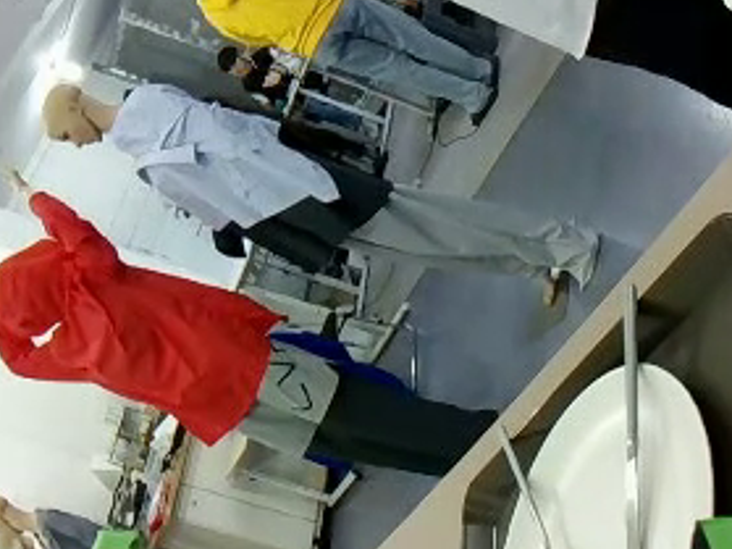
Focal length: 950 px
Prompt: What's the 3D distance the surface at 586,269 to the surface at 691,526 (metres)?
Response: About 2.36 metres

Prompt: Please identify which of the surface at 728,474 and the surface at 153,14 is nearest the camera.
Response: The surface at 728,474

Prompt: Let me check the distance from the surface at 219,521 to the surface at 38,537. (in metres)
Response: About 0.89 metres

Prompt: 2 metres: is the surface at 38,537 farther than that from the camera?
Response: Yes

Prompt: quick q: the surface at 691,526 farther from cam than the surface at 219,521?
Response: No

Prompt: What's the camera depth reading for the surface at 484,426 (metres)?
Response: About 2.98 metres

